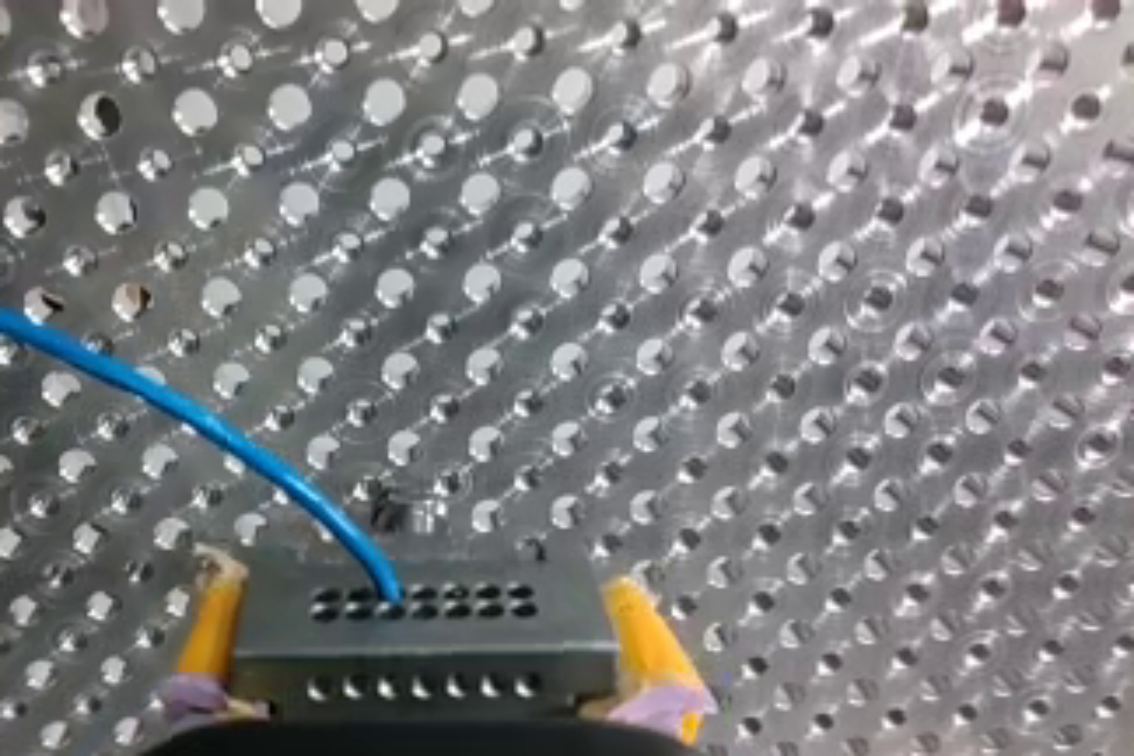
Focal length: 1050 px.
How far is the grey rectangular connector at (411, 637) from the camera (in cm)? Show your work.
Physical size ~ 4.2 cm
Endpoints: (229, 637), (610, 637)
Size in pixels = 610 - 229 = 381 px
Distance = focal length * physical size / size in pixels = 1050 * 4.2 / 381 = 11.6 cm
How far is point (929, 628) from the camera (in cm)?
28.1
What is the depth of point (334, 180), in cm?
23.1
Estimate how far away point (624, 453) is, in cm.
25.9
